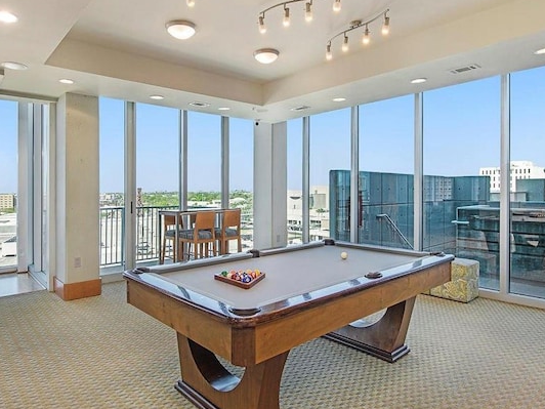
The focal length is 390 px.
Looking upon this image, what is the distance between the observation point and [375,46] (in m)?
3.97

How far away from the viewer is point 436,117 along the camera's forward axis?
5.20 meters

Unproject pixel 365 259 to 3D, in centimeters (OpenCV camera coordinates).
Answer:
(76, 46, 321)

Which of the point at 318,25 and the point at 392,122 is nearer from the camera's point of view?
the point at 318,25

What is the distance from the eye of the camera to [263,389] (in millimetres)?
1985

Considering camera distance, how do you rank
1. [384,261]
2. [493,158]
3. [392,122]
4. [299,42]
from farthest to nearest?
[392,122] > [493,158] > [299,42] > [384,261]

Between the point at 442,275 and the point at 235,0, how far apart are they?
264 cm

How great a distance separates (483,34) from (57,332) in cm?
448

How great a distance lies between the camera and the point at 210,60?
14.5 feet

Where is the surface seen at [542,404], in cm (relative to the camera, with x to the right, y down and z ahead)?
(163, 121, 233)

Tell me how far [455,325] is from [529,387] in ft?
3.85

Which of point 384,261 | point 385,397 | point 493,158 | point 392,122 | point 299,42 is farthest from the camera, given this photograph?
point 392,122

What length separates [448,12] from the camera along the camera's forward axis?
325cm

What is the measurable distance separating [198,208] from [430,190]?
3.62 metres

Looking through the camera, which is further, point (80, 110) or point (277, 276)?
point (80, 110)

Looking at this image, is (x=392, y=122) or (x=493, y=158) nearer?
(x=493, y=158)

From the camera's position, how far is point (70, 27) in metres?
2.83

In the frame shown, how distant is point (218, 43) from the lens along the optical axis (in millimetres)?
3925

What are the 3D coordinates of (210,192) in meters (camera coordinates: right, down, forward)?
(-1.07, -0.21, 6.78)

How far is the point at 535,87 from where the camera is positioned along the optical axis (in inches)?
173

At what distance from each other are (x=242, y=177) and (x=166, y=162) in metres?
1.48

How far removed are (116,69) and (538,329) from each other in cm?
477

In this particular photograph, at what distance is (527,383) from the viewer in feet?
8.46
